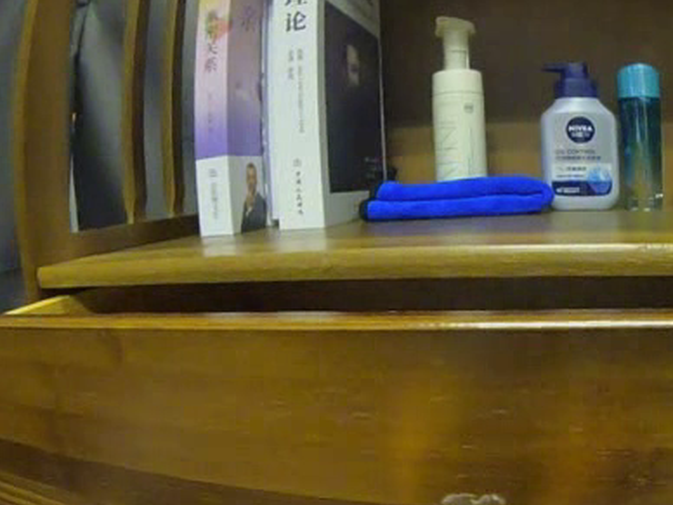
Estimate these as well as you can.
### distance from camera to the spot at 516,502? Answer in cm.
13.0 cm

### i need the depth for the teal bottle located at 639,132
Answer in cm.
40.2 cm

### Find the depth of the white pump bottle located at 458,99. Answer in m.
0.449 m

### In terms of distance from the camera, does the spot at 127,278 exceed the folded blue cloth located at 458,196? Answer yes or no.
no

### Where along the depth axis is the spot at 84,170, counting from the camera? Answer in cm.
83.9 cm

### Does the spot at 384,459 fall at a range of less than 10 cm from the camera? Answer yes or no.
no

